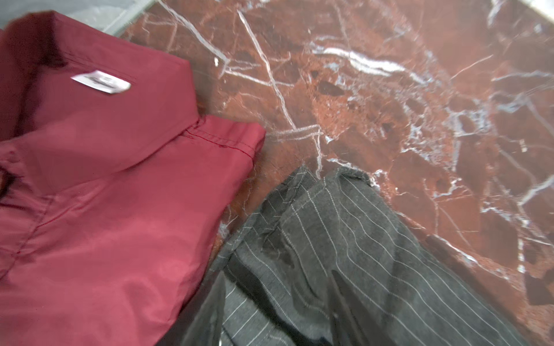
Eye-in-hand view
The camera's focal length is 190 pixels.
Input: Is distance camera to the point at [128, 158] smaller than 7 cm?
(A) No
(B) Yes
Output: (A) No
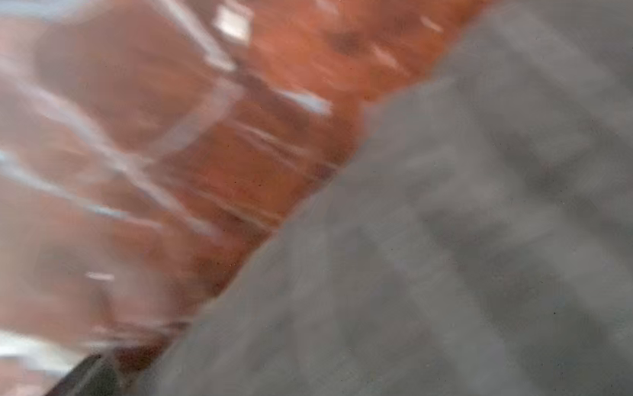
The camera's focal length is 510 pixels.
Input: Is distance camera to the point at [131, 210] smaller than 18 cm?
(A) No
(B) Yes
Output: (B) Yes
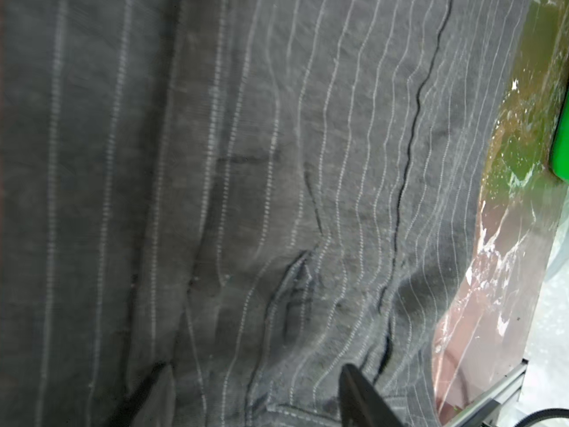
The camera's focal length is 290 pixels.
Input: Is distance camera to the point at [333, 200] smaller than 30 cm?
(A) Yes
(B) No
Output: (A) Yes
